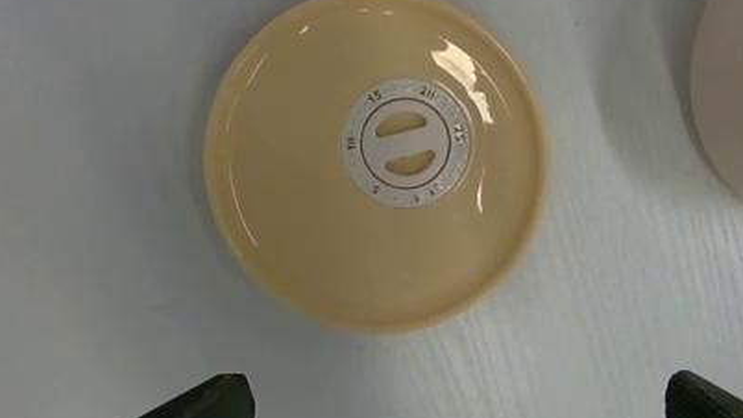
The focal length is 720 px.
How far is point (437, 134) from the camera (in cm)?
24.6
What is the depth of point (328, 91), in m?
0.238
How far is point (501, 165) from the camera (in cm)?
25.2
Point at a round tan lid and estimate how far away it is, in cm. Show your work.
Position in the image: (374, 148)
Edge pixels: (206, 159), (544, 159)
Size in pixels = 544 - 206 = 338 px
Actual size ≈ 11.5 cm
Depth = focal length * actual size / size in pixels = 720 * 11.5 / 338 = 24.5 cm
